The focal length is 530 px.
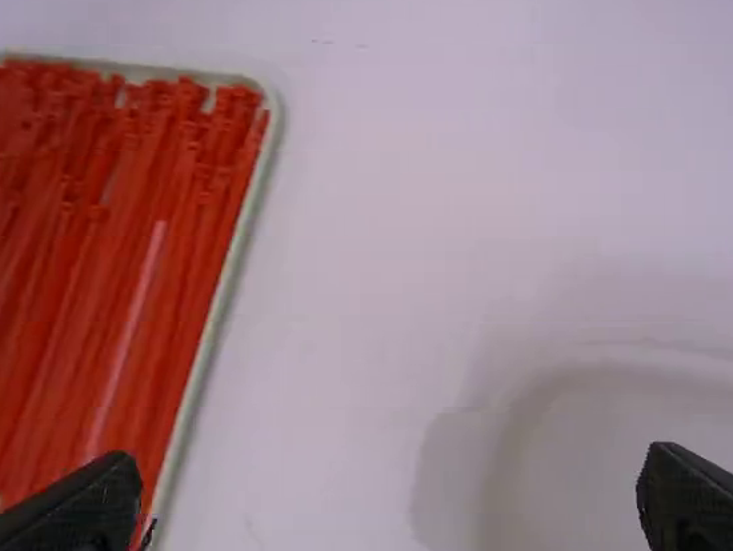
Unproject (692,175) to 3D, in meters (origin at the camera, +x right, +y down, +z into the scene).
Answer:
(0.167, -0.051, 0.259)

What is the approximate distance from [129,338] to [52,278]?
0.236 feet

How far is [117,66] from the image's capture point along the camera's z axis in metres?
0.37

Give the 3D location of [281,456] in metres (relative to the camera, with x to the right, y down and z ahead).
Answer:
(-0.045, 0.097, 0.280)

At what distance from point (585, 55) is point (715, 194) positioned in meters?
0.10

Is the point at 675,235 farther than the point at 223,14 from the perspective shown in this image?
No

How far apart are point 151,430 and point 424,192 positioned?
20.3cm

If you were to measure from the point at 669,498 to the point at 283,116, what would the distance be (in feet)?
0.99

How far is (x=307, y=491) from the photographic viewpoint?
10.72 inches

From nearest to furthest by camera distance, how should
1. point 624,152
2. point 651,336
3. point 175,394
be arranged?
point 651,336, point 624,152, point 175,394

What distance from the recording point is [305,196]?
1.032ft

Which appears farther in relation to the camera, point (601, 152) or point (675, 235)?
point (601, 152)

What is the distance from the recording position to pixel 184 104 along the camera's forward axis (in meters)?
0.34

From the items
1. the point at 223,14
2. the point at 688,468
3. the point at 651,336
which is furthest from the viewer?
the point at 223,14

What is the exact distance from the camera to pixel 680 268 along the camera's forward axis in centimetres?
25.0

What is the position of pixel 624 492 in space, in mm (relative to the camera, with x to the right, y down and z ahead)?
(118, 100, 232)

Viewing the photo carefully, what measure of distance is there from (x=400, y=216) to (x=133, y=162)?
17.9 cm

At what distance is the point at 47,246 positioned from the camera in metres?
0.34

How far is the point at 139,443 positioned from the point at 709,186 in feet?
1.09

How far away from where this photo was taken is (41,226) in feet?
1.14

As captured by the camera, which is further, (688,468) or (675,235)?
(675,235)

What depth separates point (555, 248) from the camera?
0.882ft

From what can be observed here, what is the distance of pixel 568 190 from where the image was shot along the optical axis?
0.28 meters
